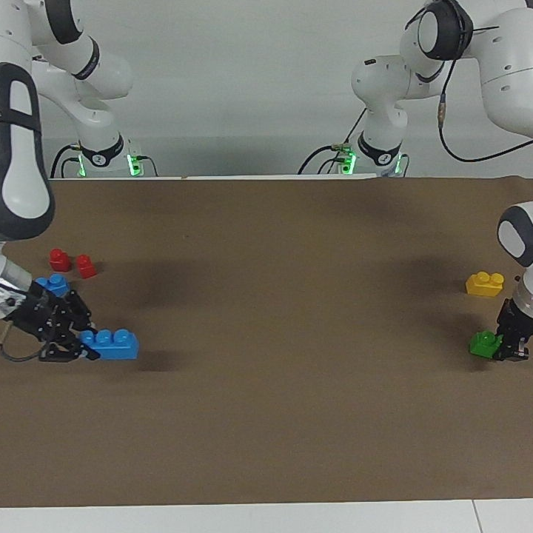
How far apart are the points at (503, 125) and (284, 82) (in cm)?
107.2
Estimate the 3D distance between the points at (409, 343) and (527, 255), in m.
0.31
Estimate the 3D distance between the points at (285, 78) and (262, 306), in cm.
105.3
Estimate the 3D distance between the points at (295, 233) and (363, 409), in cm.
45.4
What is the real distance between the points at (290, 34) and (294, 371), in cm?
119.8
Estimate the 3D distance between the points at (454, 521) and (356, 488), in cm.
16.7
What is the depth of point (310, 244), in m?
1.12
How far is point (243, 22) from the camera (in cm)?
152.9
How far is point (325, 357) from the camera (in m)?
0.94
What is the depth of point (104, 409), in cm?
87.6
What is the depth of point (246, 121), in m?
1.85
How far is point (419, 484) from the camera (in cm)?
80.1
